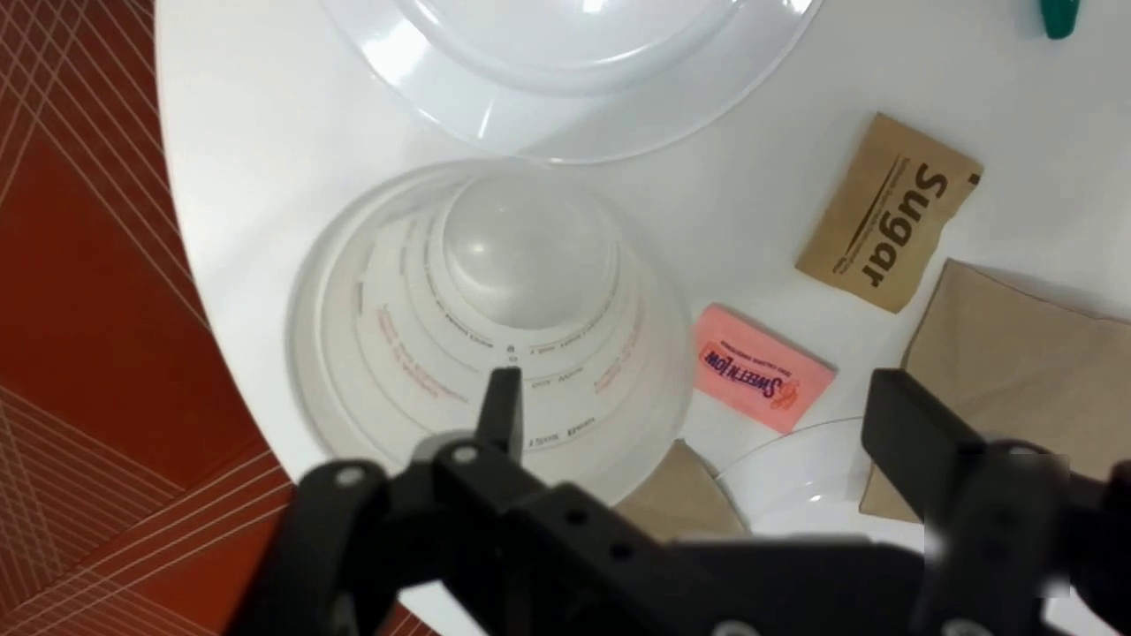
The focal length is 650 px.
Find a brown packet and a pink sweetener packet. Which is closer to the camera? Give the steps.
Brown packet: at (905, 188), depth ≈ 23.8 cm
Pink sweetener packet: at (755, 374), depth ≈ 26.4 cm
Compare the depths: 23.8 < 26.4
Closer: brown packet
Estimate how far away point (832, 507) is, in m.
0.288
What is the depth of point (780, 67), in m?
0.227
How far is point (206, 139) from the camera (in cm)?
23.8
